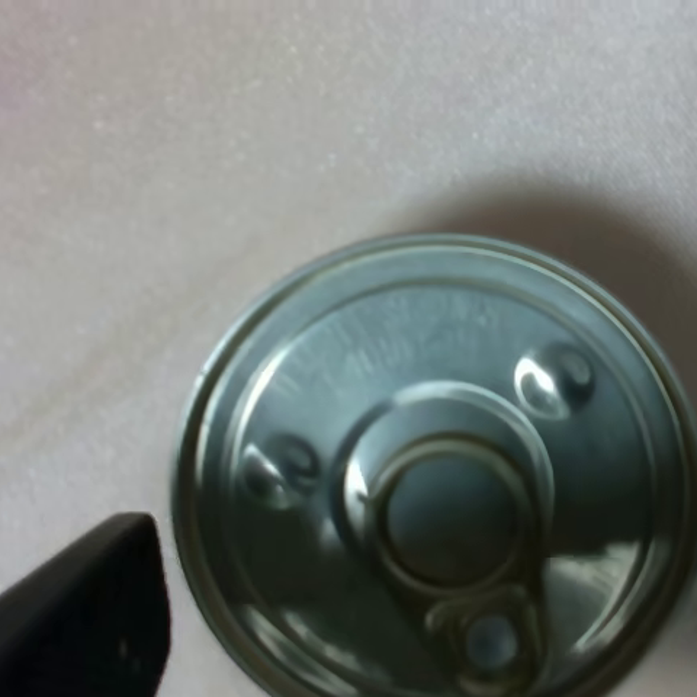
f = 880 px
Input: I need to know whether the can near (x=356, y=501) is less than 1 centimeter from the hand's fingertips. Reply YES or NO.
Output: NO
